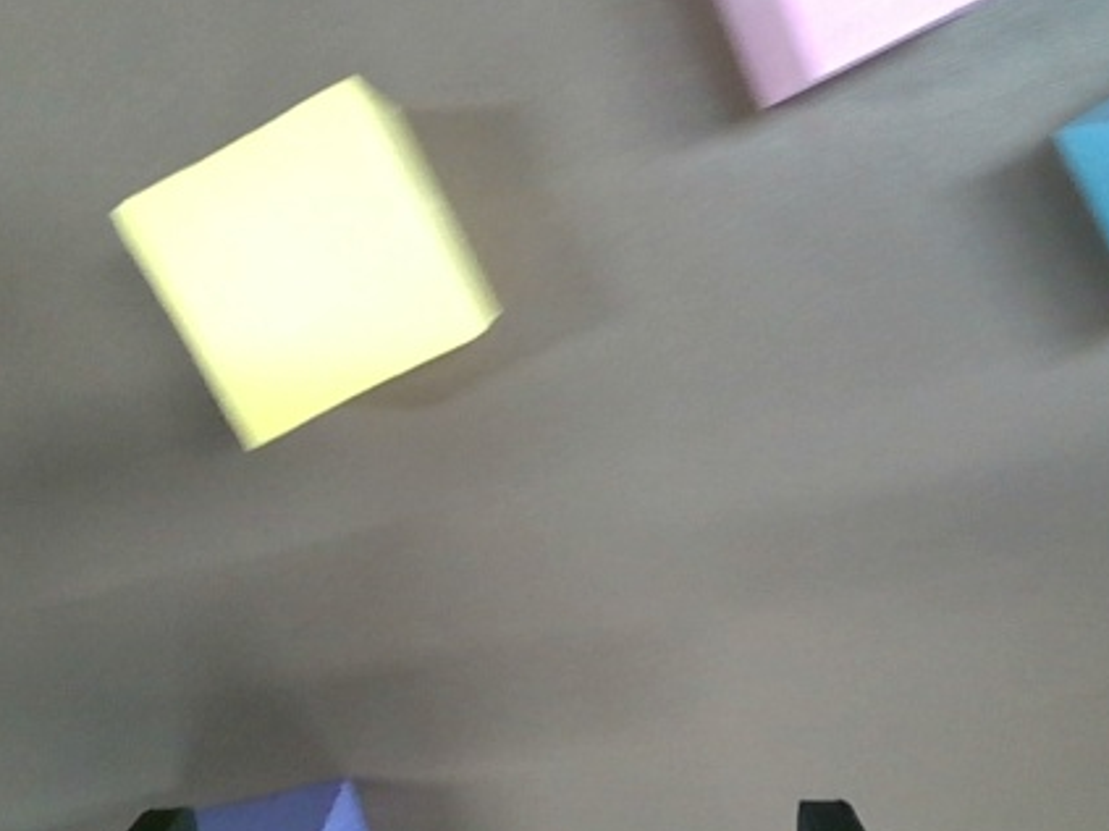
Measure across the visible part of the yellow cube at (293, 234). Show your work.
Actual size ≈ 6.1 cm
Endpoints: (241, 139), (377, 385)
Size in the image = √((377 - 241)² + (385 - 139)²) = 281 px
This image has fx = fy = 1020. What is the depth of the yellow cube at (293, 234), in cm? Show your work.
Depth = focal length × actual size / size in the image = 1020 × 6.1 / 281 = 22.1 cm
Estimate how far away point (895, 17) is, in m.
0.21
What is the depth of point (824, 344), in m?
0.29
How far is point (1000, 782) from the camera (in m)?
0.31
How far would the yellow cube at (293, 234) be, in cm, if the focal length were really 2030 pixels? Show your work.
Depth = focal length × actual size / size in the image = 2030 × 6.1 / 281 = 44.1 cm
